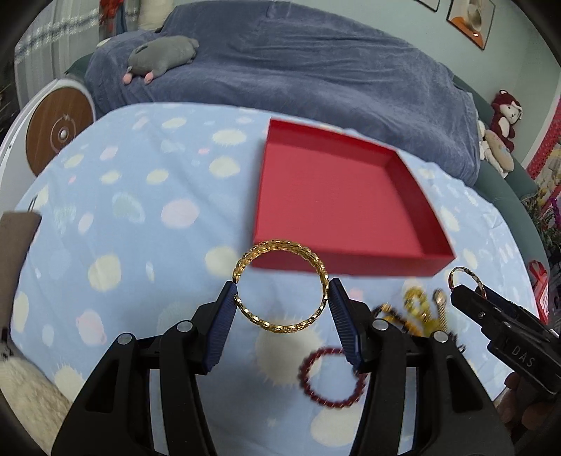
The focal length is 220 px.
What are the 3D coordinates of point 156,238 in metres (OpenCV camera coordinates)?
(-0.133, 0.011, 0.204)

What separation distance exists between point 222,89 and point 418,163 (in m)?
0.774

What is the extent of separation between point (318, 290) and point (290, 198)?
0.411 feet

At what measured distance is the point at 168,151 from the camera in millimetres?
298

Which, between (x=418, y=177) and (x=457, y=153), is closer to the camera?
(x=418, y=177)

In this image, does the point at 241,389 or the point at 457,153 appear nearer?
the point at 241,389

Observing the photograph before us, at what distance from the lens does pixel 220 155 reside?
12.33 inches

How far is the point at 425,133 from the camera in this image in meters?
0.836

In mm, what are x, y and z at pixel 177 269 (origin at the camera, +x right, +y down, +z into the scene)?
(-100, 40, 189)

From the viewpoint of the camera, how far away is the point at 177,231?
21.5cm

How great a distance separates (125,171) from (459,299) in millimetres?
430

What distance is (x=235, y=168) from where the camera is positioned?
29.8 cm

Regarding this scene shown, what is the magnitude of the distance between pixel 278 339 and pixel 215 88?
924mm

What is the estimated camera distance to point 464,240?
309 mm

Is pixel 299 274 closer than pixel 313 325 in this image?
No

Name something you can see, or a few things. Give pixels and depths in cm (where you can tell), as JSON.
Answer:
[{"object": "open red box", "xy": [336, 203], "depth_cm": 28.7}, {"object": "gold chain bracelet", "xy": [281, 324]}, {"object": "dark red bead bracelet", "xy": [325, 382]}]

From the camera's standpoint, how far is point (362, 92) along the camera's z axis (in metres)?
0.952

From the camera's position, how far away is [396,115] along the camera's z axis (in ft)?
2.814
